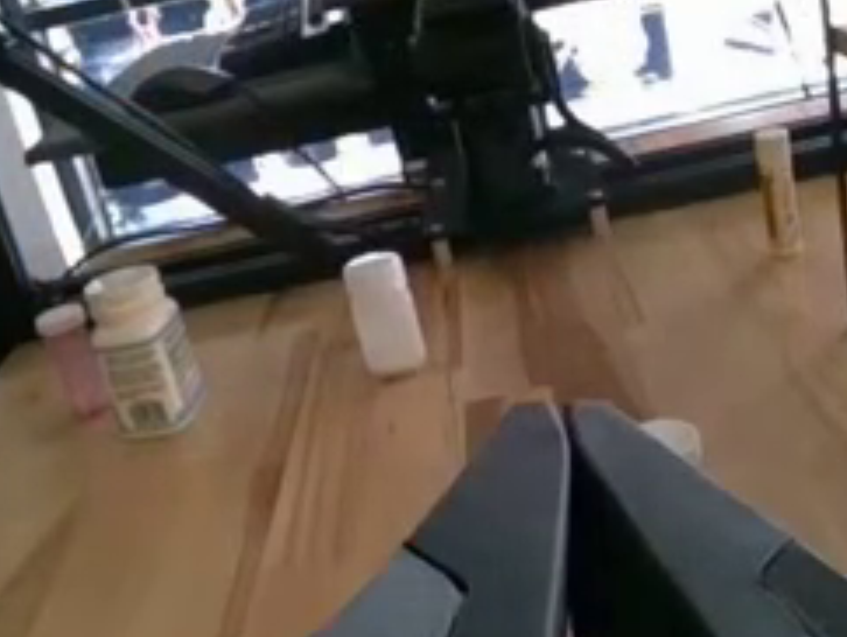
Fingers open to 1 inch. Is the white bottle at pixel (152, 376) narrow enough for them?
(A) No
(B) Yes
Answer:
(A)
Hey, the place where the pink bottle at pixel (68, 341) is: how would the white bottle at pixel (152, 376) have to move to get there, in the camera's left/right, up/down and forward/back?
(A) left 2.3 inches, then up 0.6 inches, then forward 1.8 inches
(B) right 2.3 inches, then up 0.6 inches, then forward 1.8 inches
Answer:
(A)
